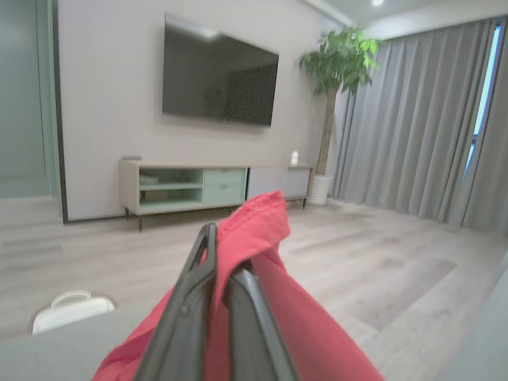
Sliding the potted plant over to the white basket near [71, 311] would move it in the image in this vertical direction: down.
To be horizontally centred in the photo, the white basket near [71, 311] would need to move right.
Which way the low cabinet near [193, 185] moves to reach the white basket near [71, 311], left or right in the image: left.
In order to be centred horizontally, the potted plant would have to be shifted to the left.
In the frame, the white basket near [71, 311] relative to the TV is on the left.
toward the white basket near [71, 311], the camera-relative depth direction for the potted plant: closer
In distance from the camera, the white basket near [71, 311] compared with the low cabinet near [193, 185] is closer.
